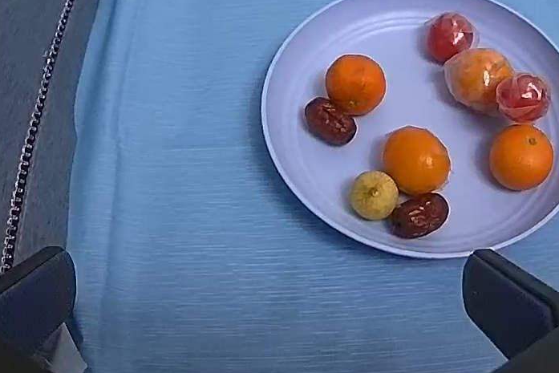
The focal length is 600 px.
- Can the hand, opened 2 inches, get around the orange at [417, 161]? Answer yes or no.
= yes
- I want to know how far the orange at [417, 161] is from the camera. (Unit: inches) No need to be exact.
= 12
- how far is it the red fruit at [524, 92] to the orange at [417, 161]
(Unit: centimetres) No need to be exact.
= 8
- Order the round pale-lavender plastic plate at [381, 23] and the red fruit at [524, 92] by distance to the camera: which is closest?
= red fruit
